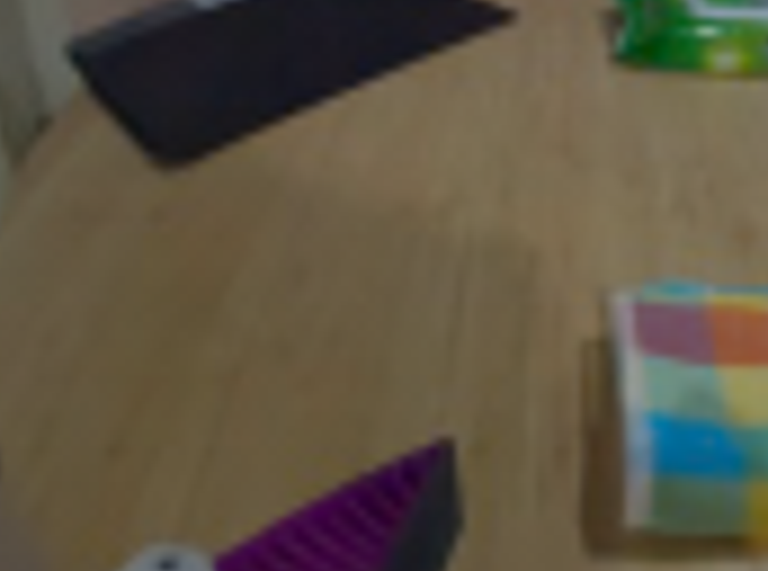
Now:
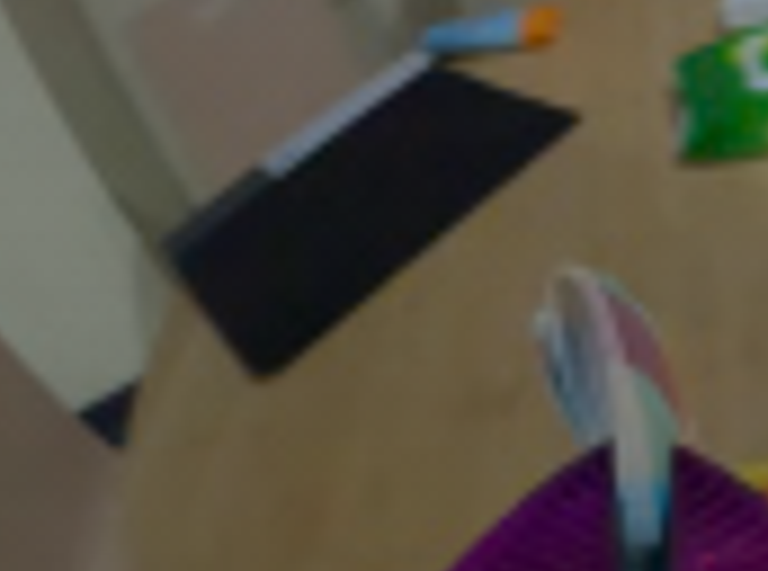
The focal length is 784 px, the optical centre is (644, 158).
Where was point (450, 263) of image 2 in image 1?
[380, 101]
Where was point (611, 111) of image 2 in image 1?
[546, 18]
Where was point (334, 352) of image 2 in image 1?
[249, 155]
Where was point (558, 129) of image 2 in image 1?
[495, 20]
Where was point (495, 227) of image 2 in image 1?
[428, 82]
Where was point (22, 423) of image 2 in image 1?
out of view
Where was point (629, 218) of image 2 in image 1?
[563, 95]
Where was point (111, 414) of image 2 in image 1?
out of view
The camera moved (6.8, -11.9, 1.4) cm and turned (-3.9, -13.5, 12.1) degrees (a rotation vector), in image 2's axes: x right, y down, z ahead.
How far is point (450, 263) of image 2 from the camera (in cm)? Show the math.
In image 1: (380, 101)
Lens distortion: too large to triangulate
Estimated depth ~ 51.7 cm
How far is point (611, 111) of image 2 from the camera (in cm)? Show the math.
In image 1: (546, 18)
Lens distortion: small
Without the rotation = (546, 18) rotated by (3.9, 13.5, -12.1) degrees = (697, -32)
Disparity in y = -32 - 111 = -143 px
Pixels from centre = -32 - 158 = -190 px
Depth = (focal length * move down - pixels from centre * move ahead) / disparity = (784 * (-11.9) - (-190) * 1.4) / (-143) = (-9329.6 - (-266)) / (-143) = -9063.6 / (-143) = 63.4 cm
